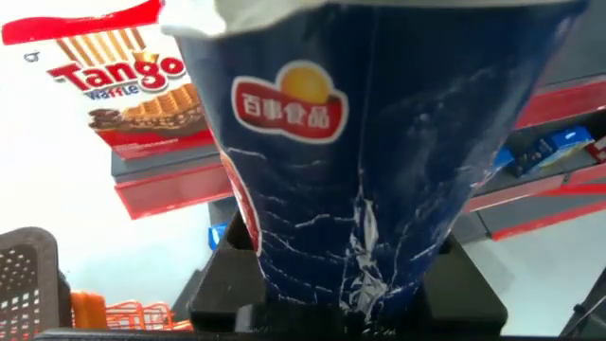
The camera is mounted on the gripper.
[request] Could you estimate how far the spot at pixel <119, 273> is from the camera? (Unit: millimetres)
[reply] 1203
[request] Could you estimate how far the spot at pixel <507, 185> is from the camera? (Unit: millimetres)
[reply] 787
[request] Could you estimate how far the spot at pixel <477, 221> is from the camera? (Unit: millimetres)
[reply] 1179
